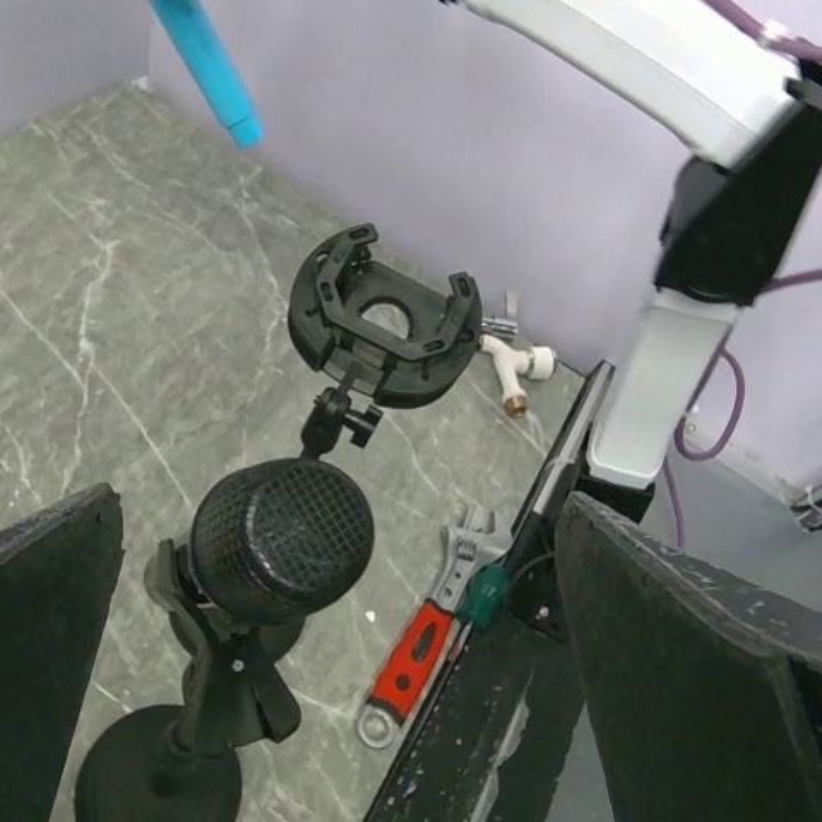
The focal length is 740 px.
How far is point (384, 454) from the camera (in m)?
0.735
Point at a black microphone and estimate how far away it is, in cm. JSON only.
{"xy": [281, 542], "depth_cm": 17.9}
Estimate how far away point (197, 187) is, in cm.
87.9
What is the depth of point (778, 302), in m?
0.785
